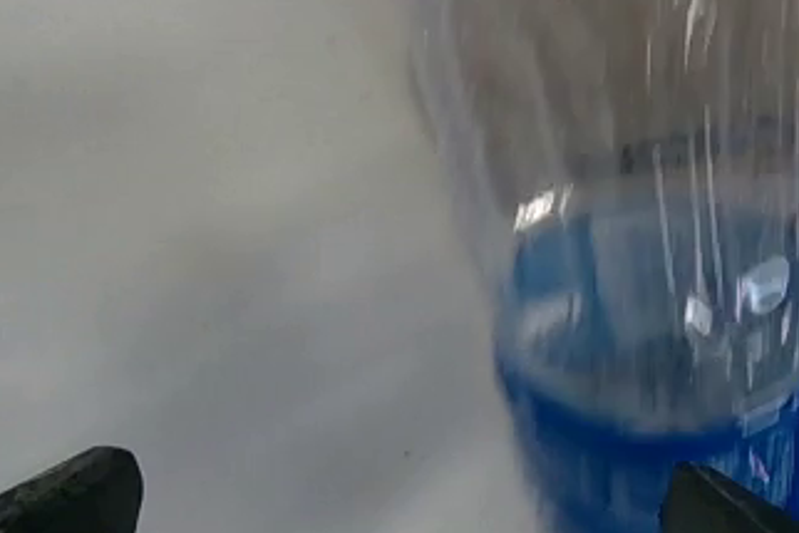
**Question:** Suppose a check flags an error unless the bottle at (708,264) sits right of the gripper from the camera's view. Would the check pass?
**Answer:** yes

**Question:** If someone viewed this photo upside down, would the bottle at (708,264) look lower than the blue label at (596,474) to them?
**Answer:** yes

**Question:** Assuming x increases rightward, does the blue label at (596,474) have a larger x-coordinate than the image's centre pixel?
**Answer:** yes

